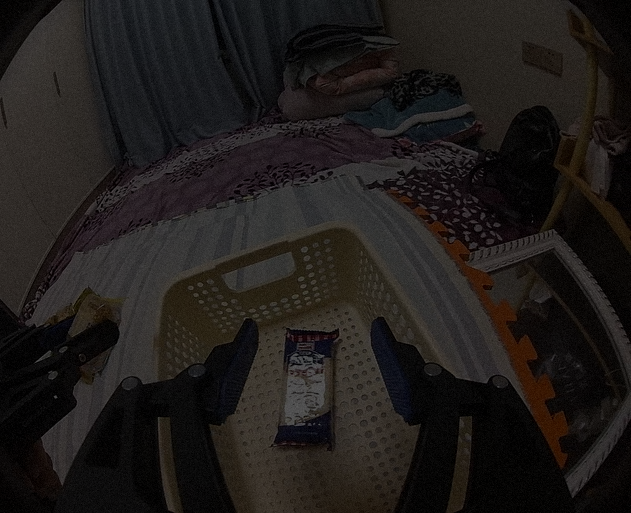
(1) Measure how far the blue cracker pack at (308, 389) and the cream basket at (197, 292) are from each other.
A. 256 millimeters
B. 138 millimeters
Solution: B. 138 millimeters
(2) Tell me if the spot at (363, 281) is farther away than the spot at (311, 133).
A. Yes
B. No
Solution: B. No
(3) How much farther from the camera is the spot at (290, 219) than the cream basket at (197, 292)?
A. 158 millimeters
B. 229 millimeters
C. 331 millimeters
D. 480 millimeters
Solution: B. 229 millimeters
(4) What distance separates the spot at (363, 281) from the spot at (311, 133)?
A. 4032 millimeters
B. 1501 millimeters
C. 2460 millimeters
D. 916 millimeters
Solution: D. 916 millimeters
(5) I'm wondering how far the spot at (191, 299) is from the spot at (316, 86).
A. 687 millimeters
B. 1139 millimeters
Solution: B. 1139 millimeters
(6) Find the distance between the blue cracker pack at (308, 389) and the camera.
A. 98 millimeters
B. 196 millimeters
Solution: B. 196 millimeters
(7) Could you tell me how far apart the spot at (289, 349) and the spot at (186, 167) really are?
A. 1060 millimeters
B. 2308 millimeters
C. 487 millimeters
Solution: A. 1060 millimeters
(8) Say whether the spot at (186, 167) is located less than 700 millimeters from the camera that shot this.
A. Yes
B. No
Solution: B. No
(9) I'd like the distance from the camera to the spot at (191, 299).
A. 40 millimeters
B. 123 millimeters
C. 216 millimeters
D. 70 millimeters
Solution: C. 216 millimeters
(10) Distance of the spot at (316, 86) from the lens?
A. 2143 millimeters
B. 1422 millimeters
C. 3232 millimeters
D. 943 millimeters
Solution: D. 943 millimeters
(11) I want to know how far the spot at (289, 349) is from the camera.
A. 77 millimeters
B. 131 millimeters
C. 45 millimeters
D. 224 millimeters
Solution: D. 224 millimeters
